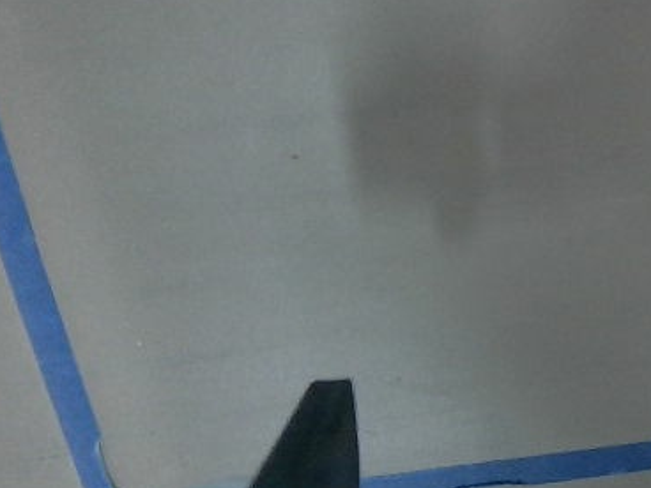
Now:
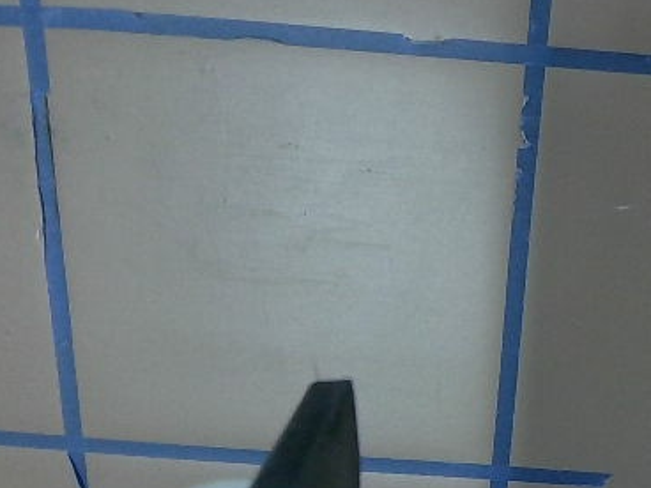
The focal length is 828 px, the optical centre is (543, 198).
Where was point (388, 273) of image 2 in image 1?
out of view
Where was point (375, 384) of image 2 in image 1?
out of view
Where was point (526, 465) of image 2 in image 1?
out of view
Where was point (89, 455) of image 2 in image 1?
out of view
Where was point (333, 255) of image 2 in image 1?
out of view
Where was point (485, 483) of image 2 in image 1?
out of view
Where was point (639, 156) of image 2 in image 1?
out of view
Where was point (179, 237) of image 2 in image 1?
out of view
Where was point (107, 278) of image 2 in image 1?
out of view
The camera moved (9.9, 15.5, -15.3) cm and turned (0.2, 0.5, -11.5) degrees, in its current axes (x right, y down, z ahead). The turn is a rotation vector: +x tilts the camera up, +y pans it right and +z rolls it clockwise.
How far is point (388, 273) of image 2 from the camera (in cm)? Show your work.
Match in image 1: out of view, so can't triangulate
Depth by eye: about 42.7 cm
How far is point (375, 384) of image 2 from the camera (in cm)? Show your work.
Match in image 1: out of view, so can't triangulate
Depth by eye: about 44.7 cm
